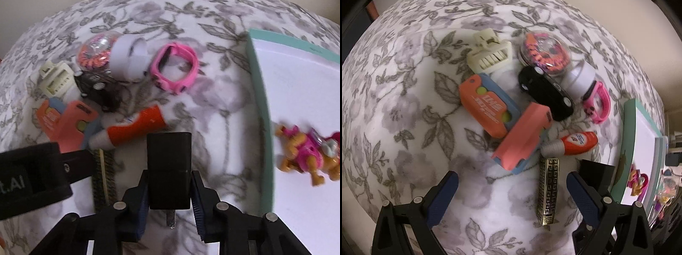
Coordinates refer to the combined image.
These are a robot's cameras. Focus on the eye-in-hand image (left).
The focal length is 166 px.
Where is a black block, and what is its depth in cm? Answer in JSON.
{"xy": [168, 170], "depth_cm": 9.5}
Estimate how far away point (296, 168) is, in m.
0.11
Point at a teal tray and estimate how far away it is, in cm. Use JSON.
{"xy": [262, 108], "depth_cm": 13.0}
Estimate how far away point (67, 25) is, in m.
0.30
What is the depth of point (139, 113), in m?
0.14
